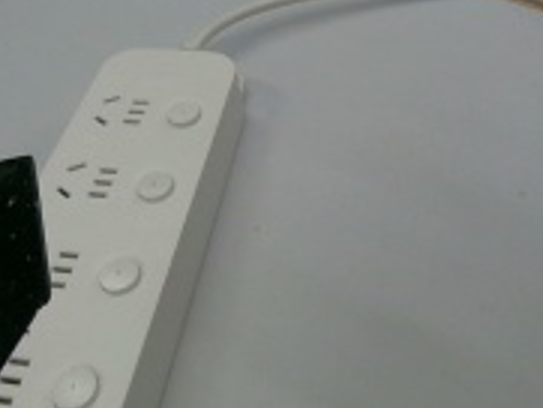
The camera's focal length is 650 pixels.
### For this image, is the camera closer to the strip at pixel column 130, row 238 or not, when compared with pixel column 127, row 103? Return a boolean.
True

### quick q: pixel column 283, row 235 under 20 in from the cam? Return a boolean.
True

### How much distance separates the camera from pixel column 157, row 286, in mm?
The camera is 226 mm from pixel column 157, row 286.

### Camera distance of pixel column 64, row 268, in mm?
I'd say 235 mm.

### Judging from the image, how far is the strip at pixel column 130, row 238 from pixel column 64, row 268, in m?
About 0.025 m, straight-line.

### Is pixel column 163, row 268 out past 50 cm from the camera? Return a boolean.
False

